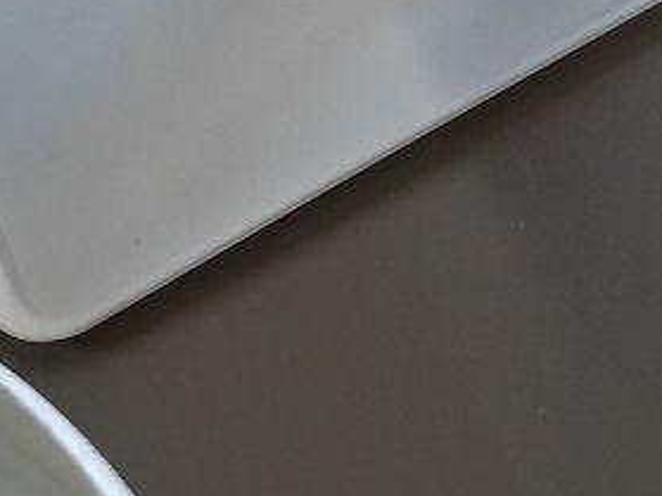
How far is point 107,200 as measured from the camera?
0.382 m

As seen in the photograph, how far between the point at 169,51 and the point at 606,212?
0.156m

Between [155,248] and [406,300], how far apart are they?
0.089 m

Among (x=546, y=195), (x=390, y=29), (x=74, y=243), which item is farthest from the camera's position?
(x=74, y=243)

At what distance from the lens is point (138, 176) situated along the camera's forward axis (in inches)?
14.95

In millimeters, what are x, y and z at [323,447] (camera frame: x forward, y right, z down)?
(344, -2, 63)

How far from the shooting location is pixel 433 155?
350 mm

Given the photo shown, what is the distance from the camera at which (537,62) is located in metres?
0.337

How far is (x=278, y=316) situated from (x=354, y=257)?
31 mm

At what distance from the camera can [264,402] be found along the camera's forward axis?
1.157 ft

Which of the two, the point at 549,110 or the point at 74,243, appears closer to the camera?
the point at 549,110

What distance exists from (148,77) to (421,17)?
0.096 m

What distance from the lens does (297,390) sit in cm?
35.0

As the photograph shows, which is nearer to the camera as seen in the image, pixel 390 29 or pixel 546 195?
pixel 546 195

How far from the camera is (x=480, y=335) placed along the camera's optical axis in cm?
33.5

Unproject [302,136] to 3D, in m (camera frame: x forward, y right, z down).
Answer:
(0.362, -0.010, -0.036)

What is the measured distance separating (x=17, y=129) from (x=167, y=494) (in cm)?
14.7

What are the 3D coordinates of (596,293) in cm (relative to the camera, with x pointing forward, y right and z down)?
(32.8, 7.6, 1.3)

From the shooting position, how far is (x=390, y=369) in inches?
13.46

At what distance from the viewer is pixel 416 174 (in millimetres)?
351

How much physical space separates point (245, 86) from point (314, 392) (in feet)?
0.345

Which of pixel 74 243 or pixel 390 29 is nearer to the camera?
pixel 390 29

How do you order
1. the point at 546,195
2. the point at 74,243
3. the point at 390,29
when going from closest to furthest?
the point at 546,195, the point at 390,29, the point at 74,243
